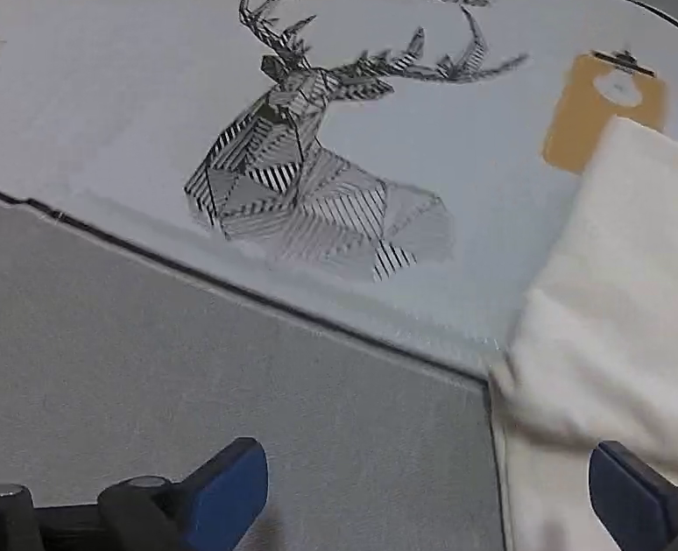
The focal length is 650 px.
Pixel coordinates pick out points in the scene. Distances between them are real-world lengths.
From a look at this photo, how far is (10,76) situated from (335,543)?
329 millimetres

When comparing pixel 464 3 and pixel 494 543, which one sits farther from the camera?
pixel 464 3

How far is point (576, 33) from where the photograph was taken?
37.4 cm

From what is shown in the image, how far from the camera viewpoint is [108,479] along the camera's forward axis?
0.207m

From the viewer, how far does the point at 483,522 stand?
196 millimetres

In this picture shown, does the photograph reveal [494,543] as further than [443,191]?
No

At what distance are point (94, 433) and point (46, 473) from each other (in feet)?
0.077

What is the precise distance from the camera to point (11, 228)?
10.96 inches

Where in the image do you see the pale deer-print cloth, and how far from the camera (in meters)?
(308, 127), 0.313 meters

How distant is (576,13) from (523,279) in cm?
23.6

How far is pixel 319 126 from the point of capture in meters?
0.314

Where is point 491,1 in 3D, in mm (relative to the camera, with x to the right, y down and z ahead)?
(95, -181, 395)

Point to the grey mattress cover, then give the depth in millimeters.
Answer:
[10,364], 235 millimeters

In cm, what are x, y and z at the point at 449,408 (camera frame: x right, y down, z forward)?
(3.8, 4.6, 22.2)

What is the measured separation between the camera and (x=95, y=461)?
0.211 metres

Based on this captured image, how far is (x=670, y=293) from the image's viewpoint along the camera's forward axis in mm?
231

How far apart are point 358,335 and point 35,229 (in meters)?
0.157

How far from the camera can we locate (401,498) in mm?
202
